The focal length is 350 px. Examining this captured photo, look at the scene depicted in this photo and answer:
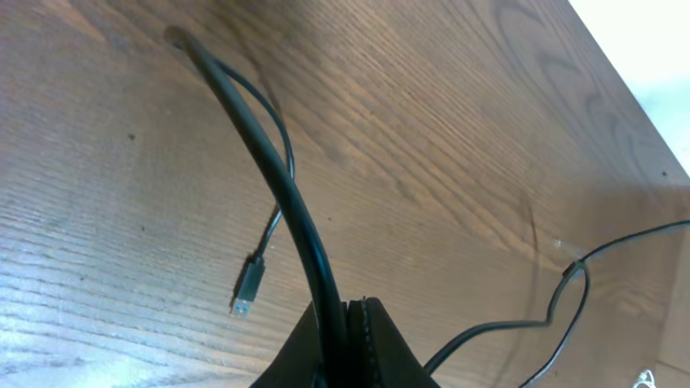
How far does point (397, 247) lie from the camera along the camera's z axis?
339 mm

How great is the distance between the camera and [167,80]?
226mm

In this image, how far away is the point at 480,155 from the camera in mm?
395

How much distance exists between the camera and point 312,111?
0.281 metres

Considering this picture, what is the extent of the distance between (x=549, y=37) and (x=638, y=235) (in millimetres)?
455

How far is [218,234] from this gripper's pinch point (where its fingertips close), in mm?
179

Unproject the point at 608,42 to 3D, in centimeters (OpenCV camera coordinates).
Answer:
(39.4, -23.0, 52.4)

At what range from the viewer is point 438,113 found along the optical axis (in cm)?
35.7

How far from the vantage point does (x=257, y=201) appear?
26.3 cm

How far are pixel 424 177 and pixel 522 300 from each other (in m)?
0.247

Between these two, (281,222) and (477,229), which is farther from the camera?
(477,229)

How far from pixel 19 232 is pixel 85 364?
89mm

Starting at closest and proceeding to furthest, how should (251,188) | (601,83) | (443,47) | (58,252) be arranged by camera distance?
1. (58,252)
2. (251,188)
3. (443,47)
4. (601,83)

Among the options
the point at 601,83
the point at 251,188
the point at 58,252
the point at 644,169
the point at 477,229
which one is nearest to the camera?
the point at 58,252

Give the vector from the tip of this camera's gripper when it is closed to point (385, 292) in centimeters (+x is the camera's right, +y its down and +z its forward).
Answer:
(3.6, 6.0, 23.9)

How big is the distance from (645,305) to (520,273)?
0.468 meters

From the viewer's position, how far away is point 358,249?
1.033 ft

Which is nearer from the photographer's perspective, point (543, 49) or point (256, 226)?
point (256, 226)

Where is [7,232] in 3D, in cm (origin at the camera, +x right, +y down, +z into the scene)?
(-18.7, 2.1, 19.0)

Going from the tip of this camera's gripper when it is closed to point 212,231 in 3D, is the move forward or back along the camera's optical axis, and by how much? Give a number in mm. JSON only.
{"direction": "forward", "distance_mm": 152}

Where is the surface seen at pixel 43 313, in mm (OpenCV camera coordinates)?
(-177, 69, 201)

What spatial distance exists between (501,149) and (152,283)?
1.251 ft

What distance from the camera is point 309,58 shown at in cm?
27.8

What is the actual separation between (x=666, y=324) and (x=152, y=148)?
105.6 cm

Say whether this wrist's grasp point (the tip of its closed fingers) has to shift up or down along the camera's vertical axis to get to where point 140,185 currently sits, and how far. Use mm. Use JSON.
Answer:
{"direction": "up", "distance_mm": 39}

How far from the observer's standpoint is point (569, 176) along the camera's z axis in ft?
1.661

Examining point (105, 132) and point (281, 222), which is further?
point (281, 222)
